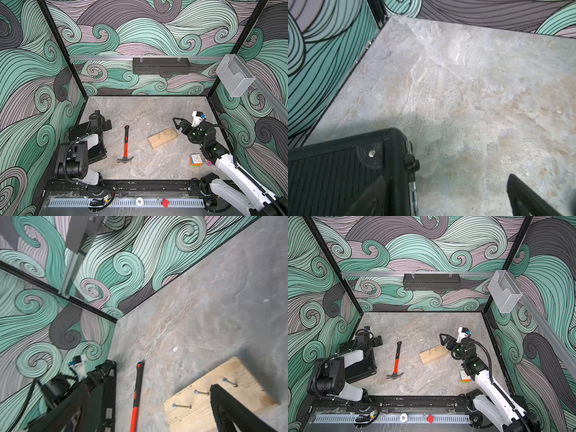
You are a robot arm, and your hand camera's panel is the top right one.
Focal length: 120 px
**Question:** How far ahead, along the approach direction, is the case near (330,168) from the gripper fingers? Measure in metres. Return JSON.
**Answer:** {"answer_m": 0.021}

**Question:** How far should you strafe to line up with the case near (330,168)? Measure in metres. Return JSON. Count right as positive.
**Answer:** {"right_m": -0.114}

